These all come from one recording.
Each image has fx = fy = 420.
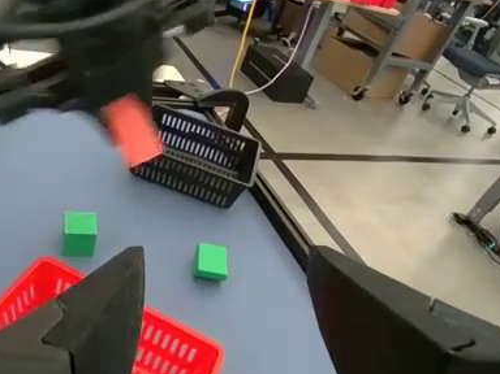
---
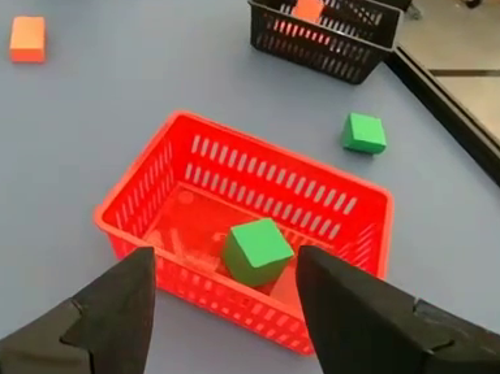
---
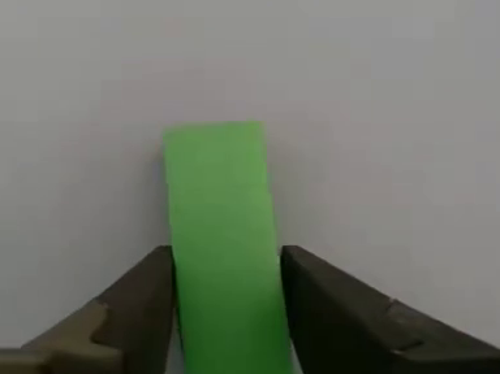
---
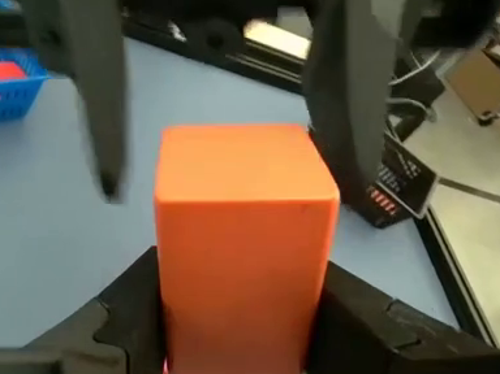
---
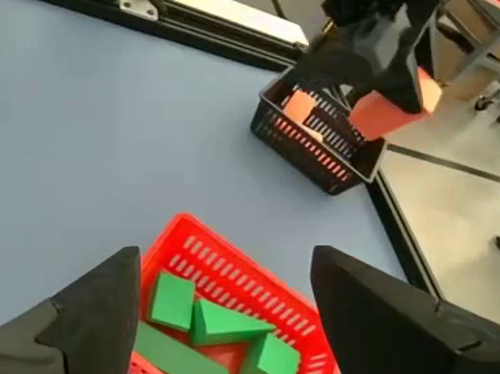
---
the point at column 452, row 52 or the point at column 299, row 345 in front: point at column 299, row 345
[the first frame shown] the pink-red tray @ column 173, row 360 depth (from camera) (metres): 0.30
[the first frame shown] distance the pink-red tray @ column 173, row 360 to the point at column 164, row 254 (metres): 0.13
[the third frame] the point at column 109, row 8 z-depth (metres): 0.12
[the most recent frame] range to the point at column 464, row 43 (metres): 3.38
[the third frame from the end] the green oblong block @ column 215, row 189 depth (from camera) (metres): 0.10
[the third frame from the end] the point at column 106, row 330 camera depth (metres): 0.06
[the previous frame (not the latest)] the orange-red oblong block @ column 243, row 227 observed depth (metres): 0.07
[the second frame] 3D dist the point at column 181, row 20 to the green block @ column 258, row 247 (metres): 0.34
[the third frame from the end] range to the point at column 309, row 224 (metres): 0.12
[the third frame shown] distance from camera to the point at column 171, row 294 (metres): 0.09
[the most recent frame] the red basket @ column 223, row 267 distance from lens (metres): 0.31
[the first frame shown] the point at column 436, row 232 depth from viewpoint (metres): 2.32
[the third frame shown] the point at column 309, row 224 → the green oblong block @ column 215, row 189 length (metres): 0.03
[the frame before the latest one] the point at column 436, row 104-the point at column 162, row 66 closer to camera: point at column 162, row 66
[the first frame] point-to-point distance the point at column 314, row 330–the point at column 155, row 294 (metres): 0.15
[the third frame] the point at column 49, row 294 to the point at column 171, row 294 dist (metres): 0.04
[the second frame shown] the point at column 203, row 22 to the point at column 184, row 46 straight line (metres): 0.06
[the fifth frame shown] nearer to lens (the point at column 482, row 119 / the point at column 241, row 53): point at column 241, row 53
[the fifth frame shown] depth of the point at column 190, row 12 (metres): 0.58
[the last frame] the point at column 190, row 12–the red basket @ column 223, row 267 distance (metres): 0.41
